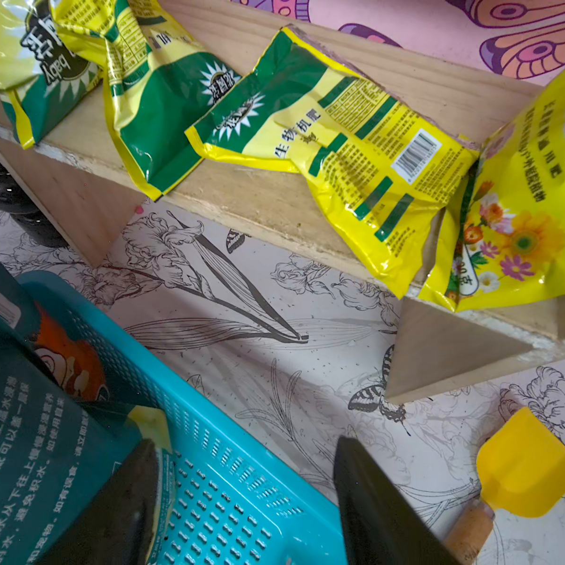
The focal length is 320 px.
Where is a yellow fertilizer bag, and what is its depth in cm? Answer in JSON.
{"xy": [306, 118], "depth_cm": 18.0}
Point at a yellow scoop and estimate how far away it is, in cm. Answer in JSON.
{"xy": [528, 469], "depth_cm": 31.2}
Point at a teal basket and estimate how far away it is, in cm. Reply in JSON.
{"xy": [249, 514], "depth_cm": 29.8}
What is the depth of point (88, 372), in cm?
27.7
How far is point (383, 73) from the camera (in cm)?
24.1
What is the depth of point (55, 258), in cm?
41.1
